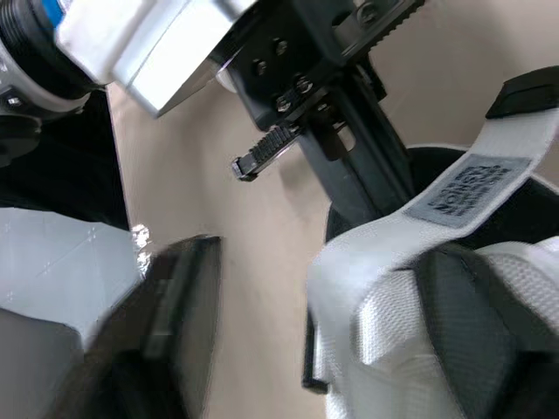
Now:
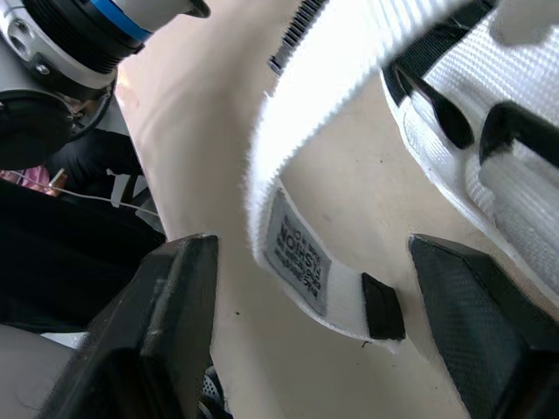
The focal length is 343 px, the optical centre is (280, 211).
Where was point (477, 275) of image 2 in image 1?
on the gripper
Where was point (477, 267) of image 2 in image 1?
on the gripper
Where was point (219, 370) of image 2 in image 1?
hidden
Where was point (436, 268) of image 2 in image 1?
on the gripper
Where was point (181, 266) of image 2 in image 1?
on the gripper
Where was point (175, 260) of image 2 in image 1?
on the gripper
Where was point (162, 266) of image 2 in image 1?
on the gripper
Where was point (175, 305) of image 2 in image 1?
on the gripper
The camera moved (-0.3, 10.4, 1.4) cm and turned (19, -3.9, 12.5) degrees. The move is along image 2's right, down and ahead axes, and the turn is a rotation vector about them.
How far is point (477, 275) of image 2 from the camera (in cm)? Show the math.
In image 1: it moves with the camera, so can't triangulate
Depth by eye ≈ 6.8 cm
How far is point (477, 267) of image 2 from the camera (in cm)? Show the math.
In image 1: it moves with the camera, so can't triangulate
Depth by eye ≈ 7.0 cm
